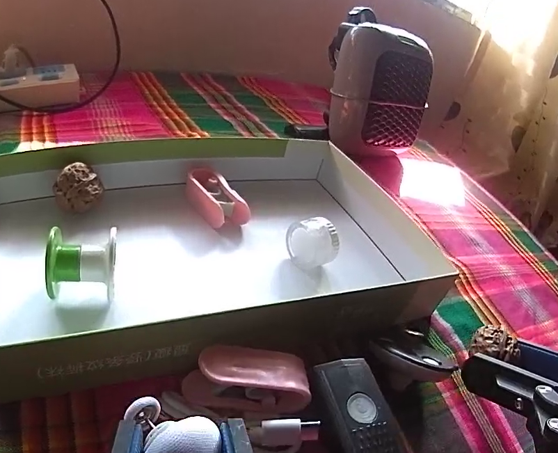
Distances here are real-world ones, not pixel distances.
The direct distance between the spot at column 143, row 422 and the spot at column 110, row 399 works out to 43mm.
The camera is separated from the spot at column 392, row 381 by 198mm.
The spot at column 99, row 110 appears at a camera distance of 378mm.
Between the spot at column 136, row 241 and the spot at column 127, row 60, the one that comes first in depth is the spot at column 136, row 241.
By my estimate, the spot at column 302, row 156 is 322mm from the camera.
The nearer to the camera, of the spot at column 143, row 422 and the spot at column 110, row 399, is the spot at column 143, row 422.
